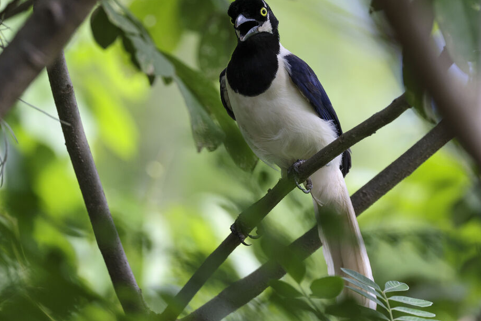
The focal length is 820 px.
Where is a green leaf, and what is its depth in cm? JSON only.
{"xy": [216, 112], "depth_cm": 73.1}
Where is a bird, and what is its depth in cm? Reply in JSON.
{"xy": [291, 126], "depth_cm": 72.3}
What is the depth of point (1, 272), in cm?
46.1
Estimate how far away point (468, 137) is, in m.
0.37
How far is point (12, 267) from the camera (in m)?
0.46
